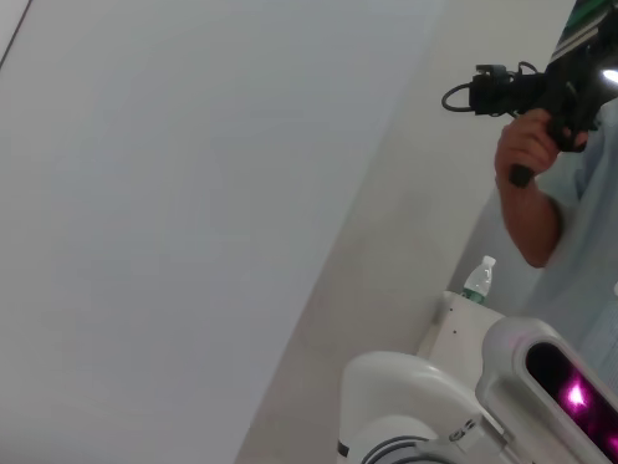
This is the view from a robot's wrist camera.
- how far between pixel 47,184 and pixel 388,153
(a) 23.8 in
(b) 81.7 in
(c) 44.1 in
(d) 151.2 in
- (c)
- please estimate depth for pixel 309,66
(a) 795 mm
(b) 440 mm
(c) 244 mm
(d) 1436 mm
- (a)
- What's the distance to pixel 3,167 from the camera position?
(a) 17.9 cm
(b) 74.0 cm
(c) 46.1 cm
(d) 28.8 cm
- (b)
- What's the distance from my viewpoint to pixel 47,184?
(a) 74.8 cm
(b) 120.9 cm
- (a)
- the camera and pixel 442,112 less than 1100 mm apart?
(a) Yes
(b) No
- (b)
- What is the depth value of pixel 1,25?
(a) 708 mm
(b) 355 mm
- (a)
